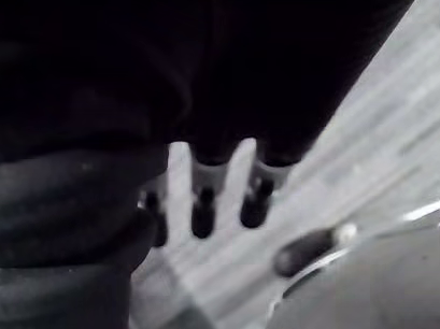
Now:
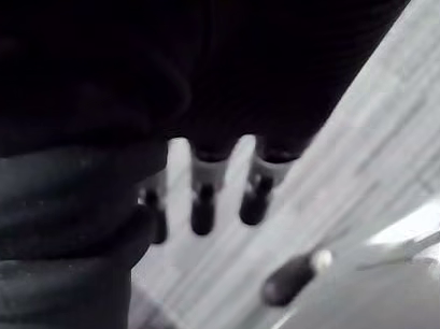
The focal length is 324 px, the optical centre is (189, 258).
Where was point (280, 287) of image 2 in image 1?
[294, 258]
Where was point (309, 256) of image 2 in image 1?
[332, 230]
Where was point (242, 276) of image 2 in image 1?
[257, 243]
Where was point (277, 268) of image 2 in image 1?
[295, 238]
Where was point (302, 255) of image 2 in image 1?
[325, 229]
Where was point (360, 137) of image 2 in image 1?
[412, 115]
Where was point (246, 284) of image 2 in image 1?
[260, 251]
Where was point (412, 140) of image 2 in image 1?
out of view
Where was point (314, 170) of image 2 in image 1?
[355, 144]
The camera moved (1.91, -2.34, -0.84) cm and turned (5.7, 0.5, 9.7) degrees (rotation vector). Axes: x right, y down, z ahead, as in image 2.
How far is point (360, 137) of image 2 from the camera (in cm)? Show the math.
In image 1: (412, 115)
Lens distortion: small
With the camera's turn undone = (412, 115) rotated by (-5.7, -0.5, -9.7) degrees = (375, 120)
Shift in y = 120 - 137 = -17 px
Pixels from centre = 120 - 258 = -138 px
Depth = (focal length * move down - pixels from centre * move ahead) / shift = (324 * (-2.34) - (-138) * (-0.84)) / (-17) = (-758.16 - 115.92) / (-17) = -874.08 / (-17) = 51.4 cm
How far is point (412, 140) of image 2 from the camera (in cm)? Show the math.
In image 1: out of view, so can't triangulate
Depth: about 49.2 cm
